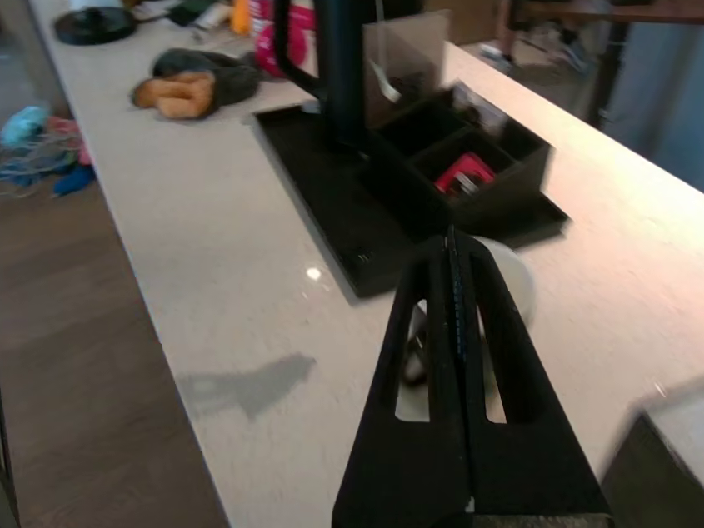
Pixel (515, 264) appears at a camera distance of 383 millimeters.
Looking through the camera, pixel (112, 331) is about 1629 millimeters away.
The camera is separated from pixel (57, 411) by 1457 millimeters.
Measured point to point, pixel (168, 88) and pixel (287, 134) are 186 millimeters apart.
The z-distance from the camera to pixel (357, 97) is 630 millimeters.
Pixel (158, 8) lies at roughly 1067 millimeters from the camera.
